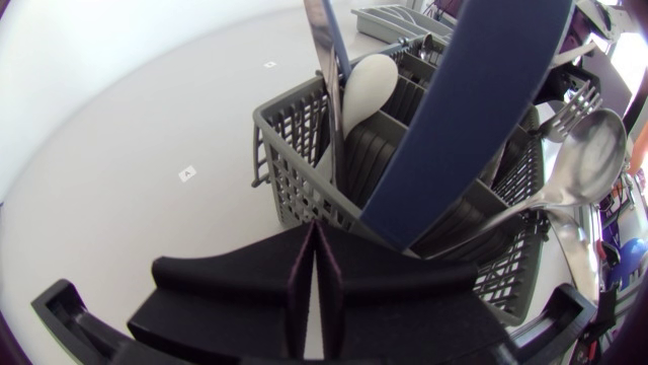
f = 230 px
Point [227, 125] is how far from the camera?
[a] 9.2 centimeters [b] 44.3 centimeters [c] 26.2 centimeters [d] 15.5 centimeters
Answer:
c
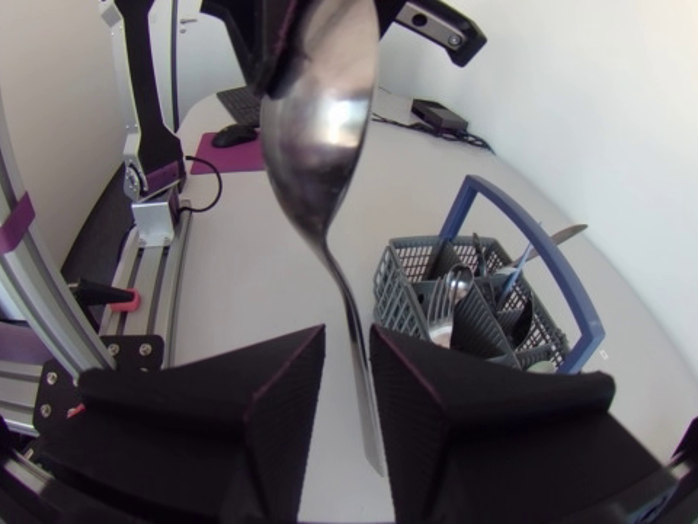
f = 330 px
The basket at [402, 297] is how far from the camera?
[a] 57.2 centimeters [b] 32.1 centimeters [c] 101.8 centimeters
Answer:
b
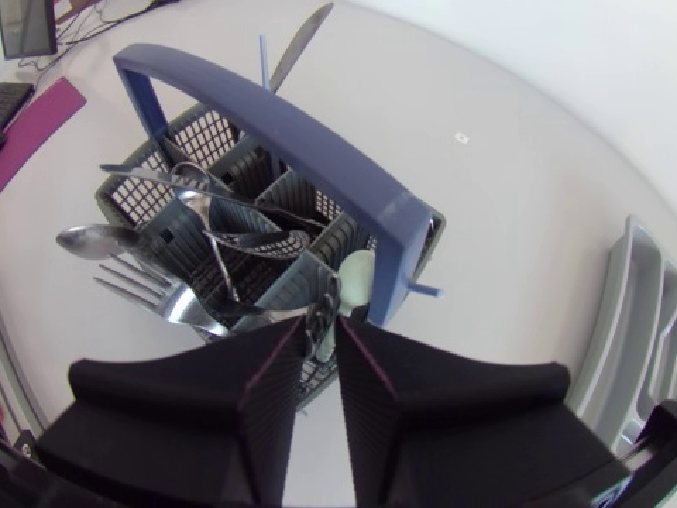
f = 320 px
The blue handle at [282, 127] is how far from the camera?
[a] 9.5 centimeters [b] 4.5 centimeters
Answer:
a
